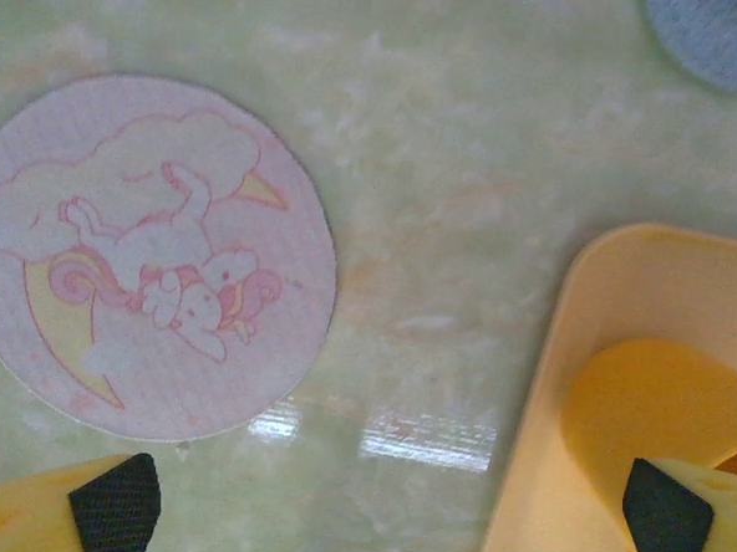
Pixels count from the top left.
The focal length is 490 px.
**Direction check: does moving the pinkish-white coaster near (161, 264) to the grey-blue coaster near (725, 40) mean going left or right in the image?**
right

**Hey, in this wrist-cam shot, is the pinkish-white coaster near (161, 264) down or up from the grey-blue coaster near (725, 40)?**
down

